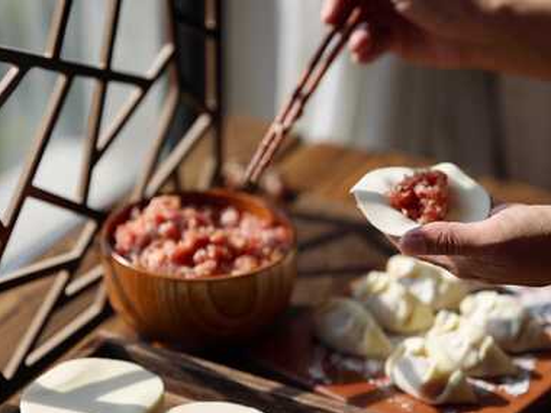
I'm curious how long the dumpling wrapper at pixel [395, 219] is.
8.1 cm.

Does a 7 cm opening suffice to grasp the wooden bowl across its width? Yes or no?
No.

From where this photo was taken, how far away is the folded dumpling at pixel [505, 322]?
100.1 cm.

